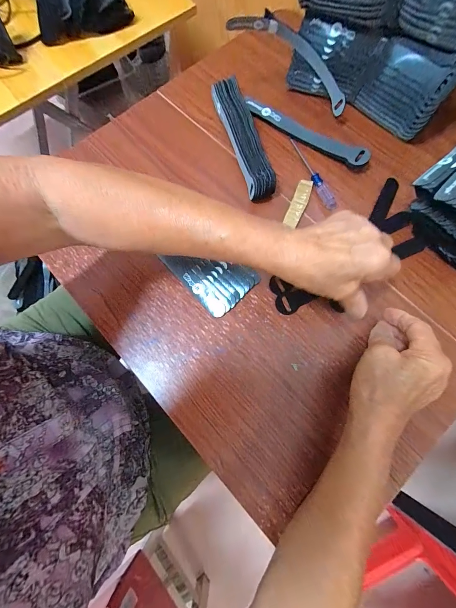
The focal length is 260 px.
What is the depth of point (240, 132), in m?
0.344
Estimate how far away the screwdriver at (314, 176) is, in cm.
35.6
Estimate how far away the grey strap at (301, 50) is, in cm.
34.7
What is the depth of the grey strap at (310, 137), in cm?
36.4
